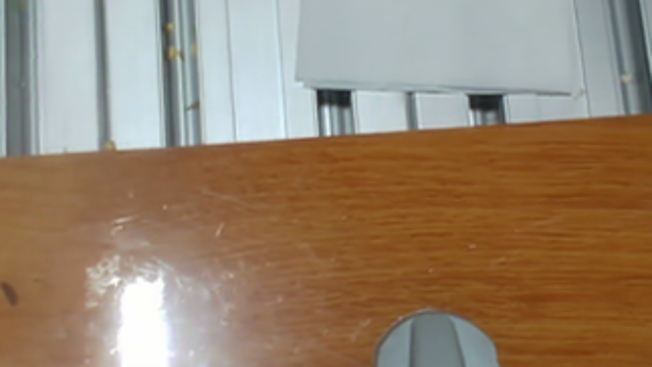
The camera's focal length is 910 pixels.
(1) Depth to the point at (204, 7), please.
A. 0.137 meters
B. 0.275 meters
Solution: B
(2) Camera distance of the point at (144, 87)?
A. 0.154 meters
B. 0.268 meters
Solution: B
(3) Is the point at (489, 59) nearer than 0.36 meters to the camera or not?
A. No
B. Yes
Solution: B
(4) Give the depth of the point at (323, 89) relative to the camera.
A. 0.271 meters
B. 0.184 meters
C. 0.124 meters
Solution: A
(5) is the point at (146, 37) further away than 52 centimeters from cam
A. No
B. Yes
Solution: A
